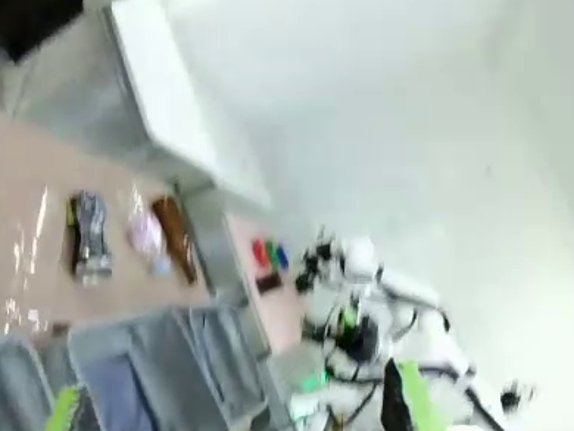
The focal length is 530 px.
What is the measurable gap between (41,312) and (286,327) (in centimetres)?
186.2

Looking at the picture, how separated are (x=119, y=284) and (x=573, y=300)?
3246 millimetres

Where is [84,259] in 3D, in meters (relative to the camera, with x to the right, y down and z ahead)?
(-0.277, 0.060, 0.695)

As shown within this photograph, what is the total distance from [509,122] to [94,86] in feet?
9.27

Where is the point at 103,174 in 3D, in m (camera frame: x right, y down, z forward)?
(-0.329, -0.077, 0.924)

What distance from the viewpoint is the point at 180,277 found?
1.10 m

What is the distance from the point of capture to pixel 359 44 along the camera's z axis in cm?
294.6

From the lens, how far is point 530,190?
3.32 meters

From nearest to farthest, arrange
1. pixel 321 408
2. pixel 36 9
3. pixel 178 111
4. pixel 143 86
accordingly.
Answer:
1. pixel 36 9
2. pixel 143 86
3. pixel 178 111
4. pixel 321 408

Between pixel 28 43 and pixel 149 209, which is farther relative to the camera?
pixel 28 43

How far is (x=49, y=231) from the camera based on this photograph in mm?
686

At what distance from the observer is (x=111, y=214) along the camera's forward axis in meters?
0.90

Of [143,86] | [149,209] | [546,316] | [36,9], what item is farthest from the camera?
[546,316]

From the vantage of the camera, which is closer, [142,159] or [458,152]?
[142,159]

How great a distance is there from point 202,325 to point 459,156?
9.233ft

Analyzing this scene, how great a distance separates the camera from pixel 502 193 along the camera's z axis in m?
3.38

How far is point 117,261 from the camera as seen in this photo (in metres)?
0.85

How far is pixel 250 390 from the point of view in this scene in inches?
41.48

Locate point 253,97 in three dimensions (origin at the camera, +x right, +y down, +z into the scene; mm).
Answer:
(-187, -701, 3124)

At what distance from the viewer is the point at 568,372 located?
3.15 meters

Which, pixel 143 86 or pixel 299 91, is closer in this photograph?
pixel 143 86

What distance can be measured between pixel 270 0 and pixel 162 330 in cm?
202.6

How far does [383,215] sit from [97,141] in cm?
244.2
